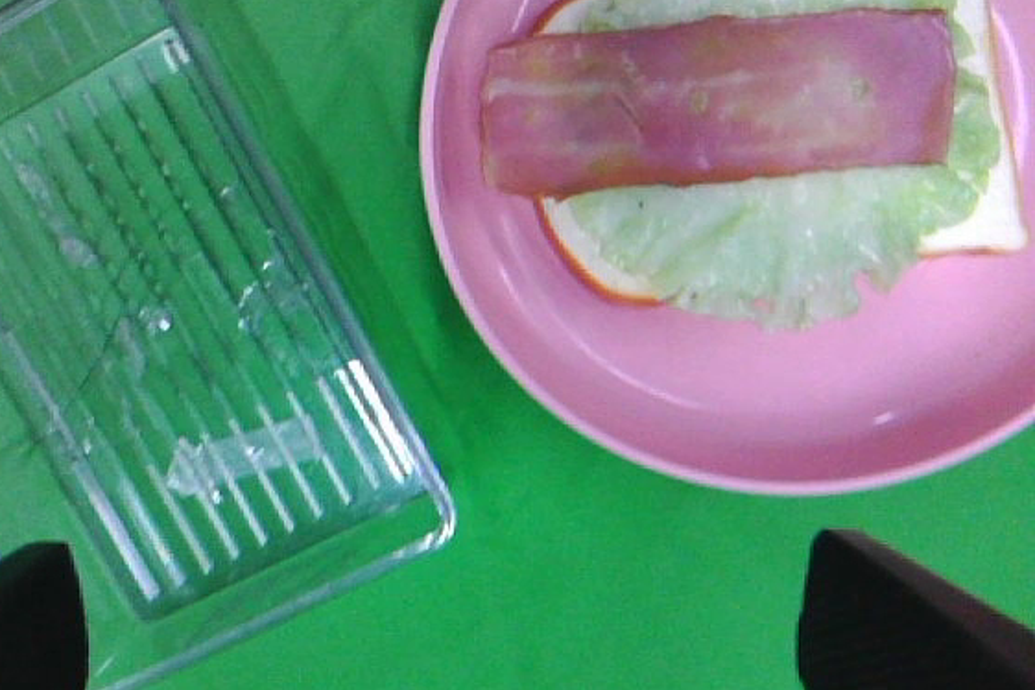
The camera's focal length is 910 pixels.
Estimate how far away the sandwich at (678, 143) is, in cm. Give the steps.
Actual size ≈ 14.6 cm
Edge pixels: (484, 143), (1010, 143)
Apparent size = 1010 − 484 = 526 px
Distance = focal length × actual size ÷ apparent size = 910 × 14.6 ÷ 526 = 25.3 cm
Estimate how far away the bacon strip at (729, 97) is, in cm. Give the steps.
Actual size ≈ 12.5 cm
Edge pixels: (481, 119), (952, 79)
Apparent size = √((952 − 481)² + (119 − 79)²) = 473 px
Distance = focal length × actual size ÷ apparent size = 910 × 12.5 ÷ 473 = 24.0 cm
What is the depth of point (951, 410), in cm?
27.1
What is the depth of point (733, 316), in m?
0.268
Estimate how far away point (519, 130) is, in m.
0.260
